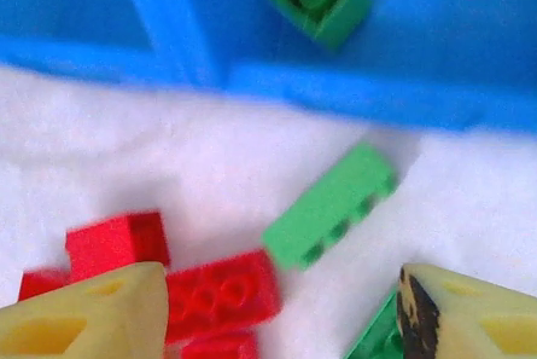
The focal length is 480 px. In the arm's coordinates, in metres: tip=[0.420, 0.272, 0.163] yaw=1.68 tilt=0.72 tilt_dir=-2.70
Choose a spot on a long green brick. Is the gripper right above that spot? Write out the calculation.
Long green brick: pixel (332, 207)
Going straight down, the gripper lands at: (364, 243)
Offset right in the picture ≈ -0.009 m
Offset up in the picture ≈ 0.016 m
Picture right, in the arm's axes = (cos(yaw), sin(yaw)) = (cos(1.68), sin(1.68)) = (-0.109, 0.994)
Picture up, in the arm's axes = (-sin(yaw), cos(yaw)) = (-0.994, -0.109)
Move = offset right * picture right + offset up * picture up = -0.009 * (-0.109, 0.994) + 0.016 * (-0.994, -0.109) = (-0.015, -0.011) m
New position = tip + move = (0.420, 0.272) + (-0.015, -0.011) = (0.405, 0.261) m
Length of the move = sqrt((-0.015)^2 + (-0.011)^2) = 0.019 m
Lined up (within 0.02 m)? 0.019 < 0.02, so yes
